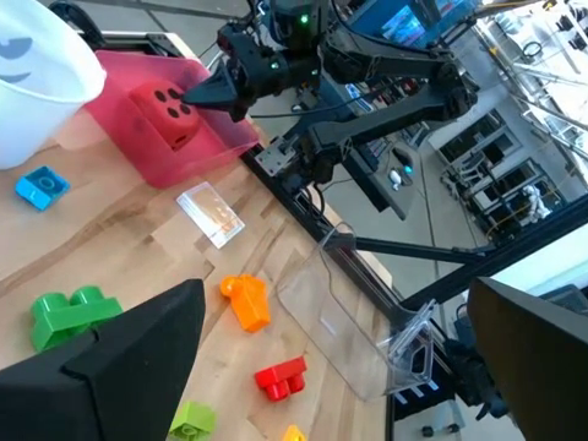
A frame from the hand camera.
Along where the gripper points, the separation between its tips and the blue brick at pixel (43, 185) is 27 centimetres.
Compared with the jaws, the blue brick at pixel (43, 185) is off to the left.
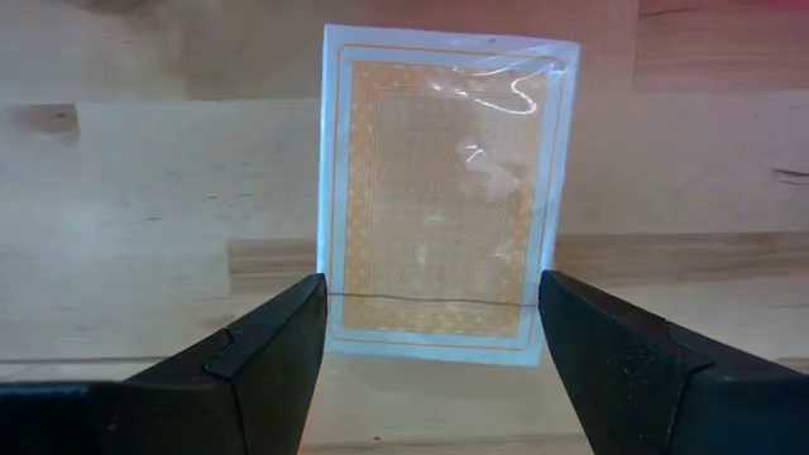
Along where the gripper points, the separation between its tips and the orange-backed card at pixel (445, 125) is 2 centimetres.
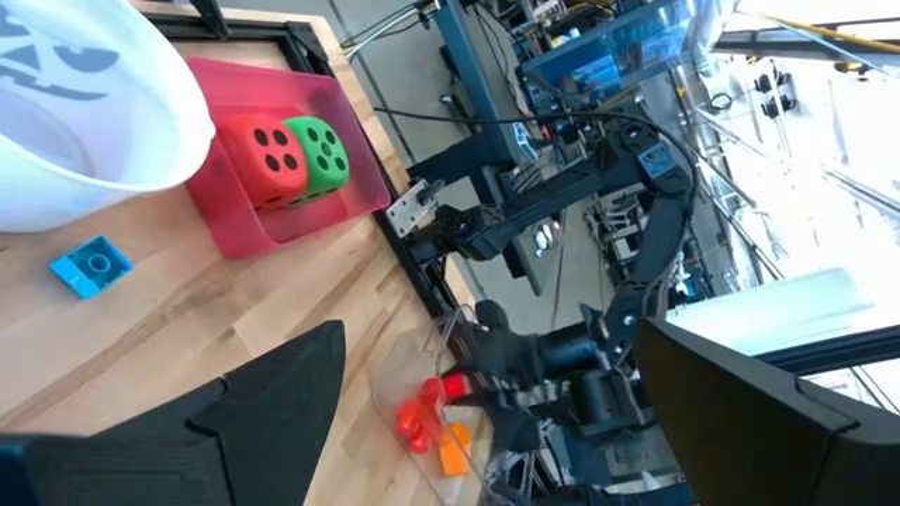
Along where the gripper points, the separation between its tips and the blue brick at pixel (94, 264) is 20 centimetres.
